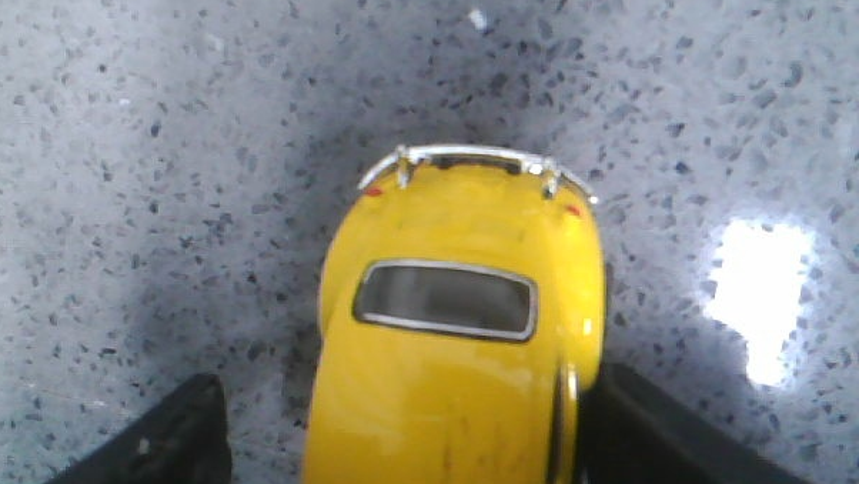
Operator: How much should the claw move across and up or down to aim at the car at (461,311) (mm)?
Robot: Move 8 mm to the right and 33 mm up.
